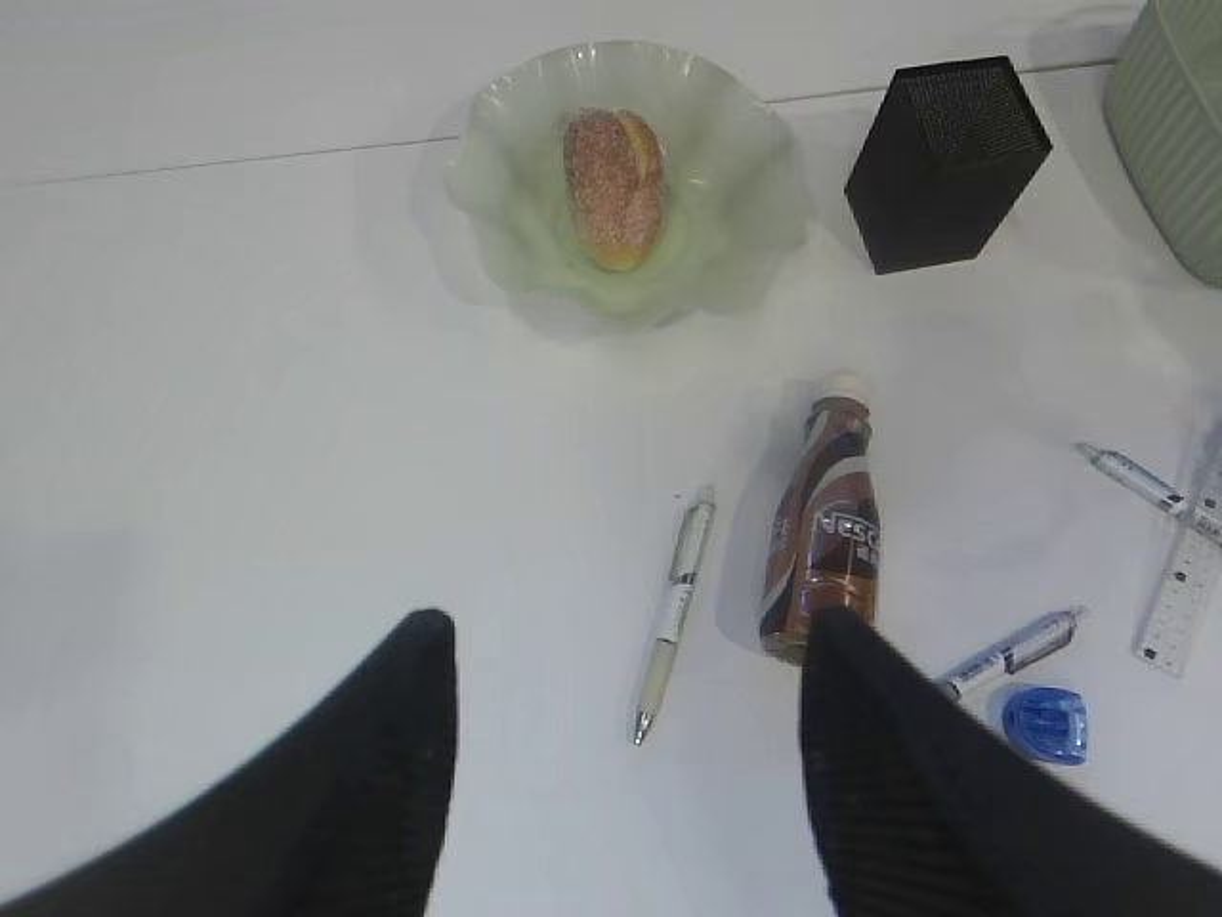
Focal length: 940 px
Of the white pen @ <697, 520> and the pale green plate @ <736, 195>, the camera is farther from the pale green plate.
A ruler laid along the bread would read about 10 cm.
The vector from the bread @ <613, 153> to the ruler @ <1194, 564> has a length of 41 cm.
